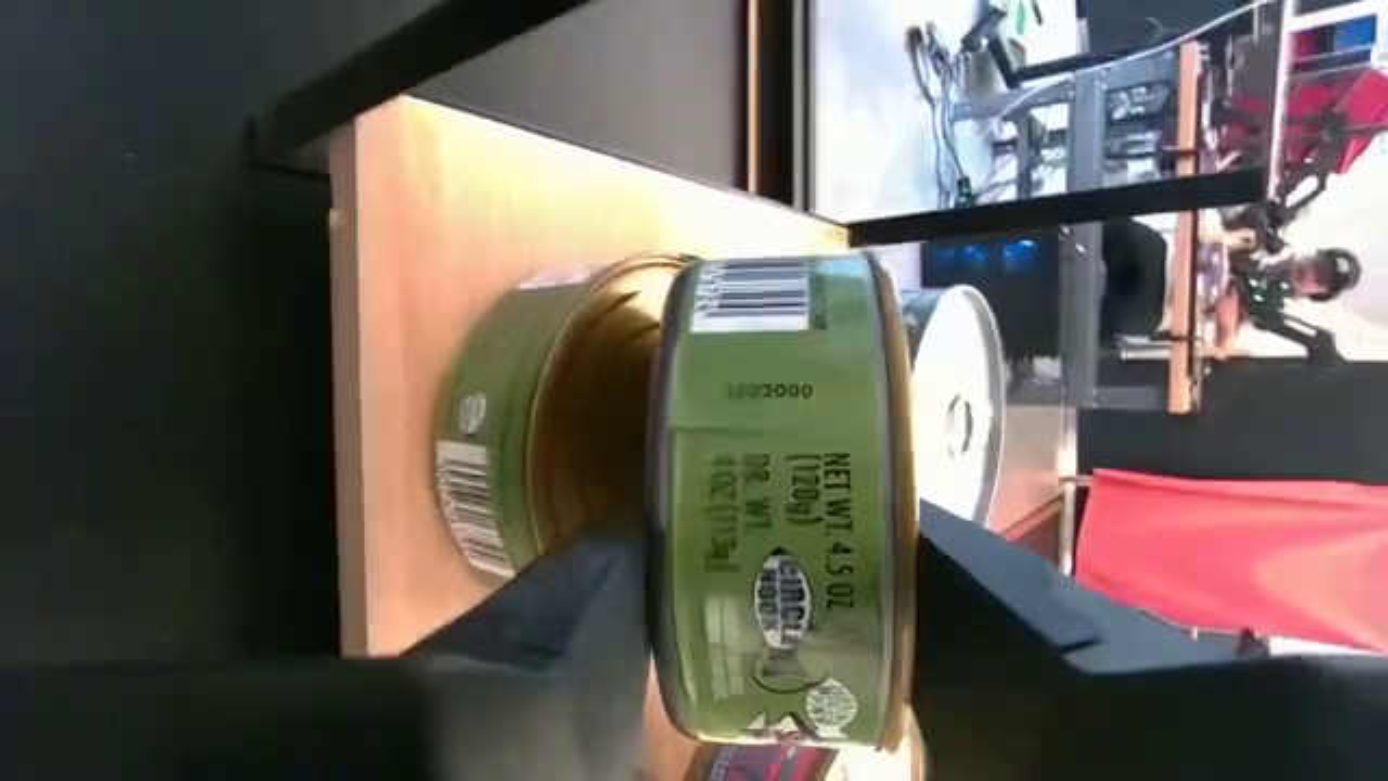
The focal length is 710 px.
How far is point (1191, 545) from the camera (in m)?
3.737
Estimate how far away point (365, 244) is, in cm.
13.0
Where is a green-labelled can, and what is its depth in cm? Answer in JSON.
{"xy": [784, 495], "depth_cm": 8.3}
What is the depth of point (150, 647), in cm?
14.2
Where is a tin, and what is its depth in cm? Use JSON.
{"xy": [543, 400], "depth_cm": 12.7}
